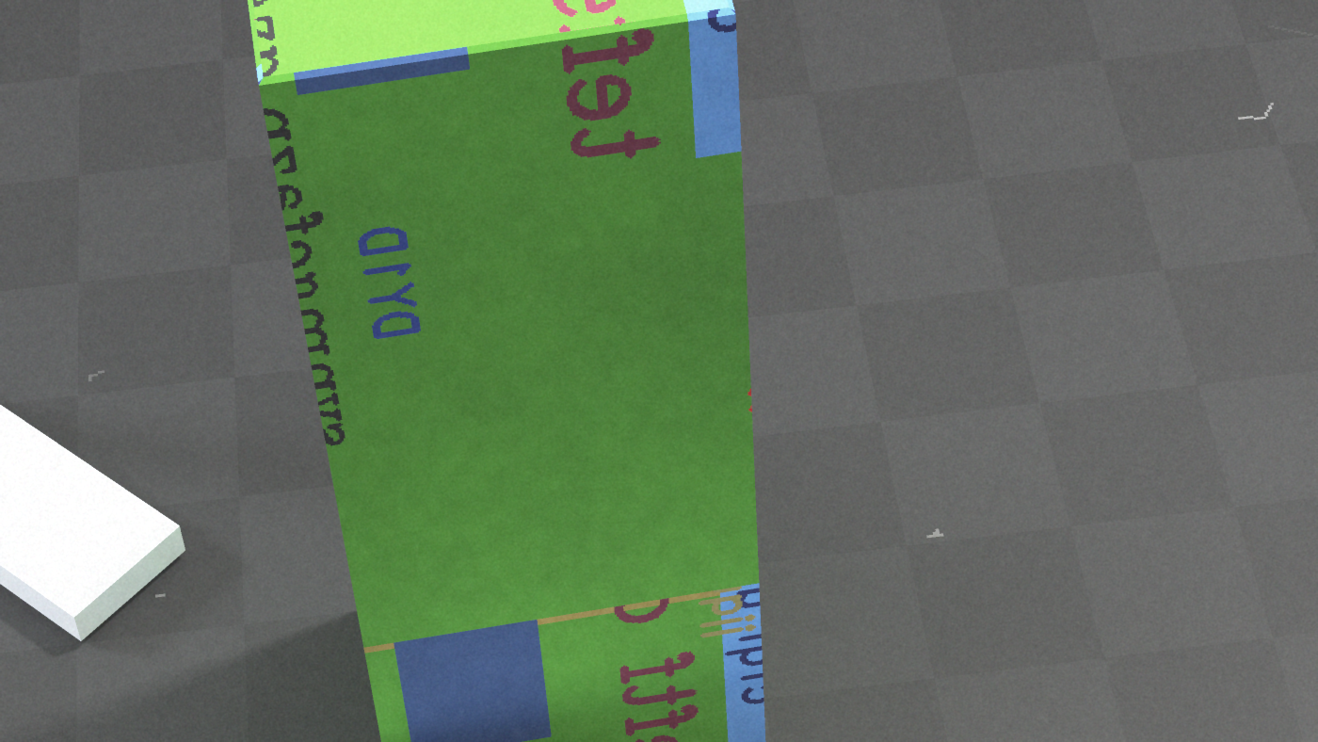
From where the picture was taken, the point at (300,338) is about 741 mm away.
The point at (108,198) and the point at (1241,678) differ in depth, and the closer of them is the point at (1241,678).
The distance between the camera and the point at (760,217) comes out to 759 mm.
